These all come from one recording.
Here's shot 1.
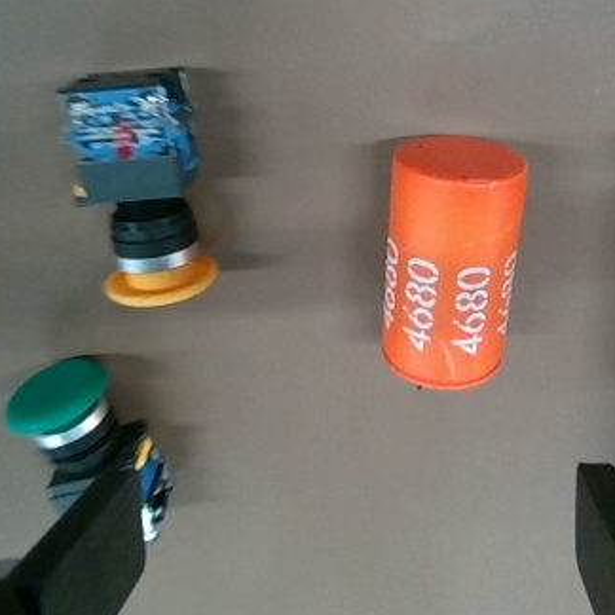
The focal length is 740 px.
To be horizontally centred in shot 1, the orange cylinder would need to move left.
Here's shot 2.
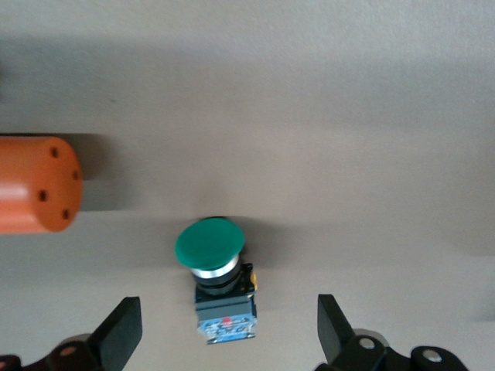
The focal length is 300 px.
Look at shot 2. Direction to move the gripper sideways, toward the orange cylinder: left.
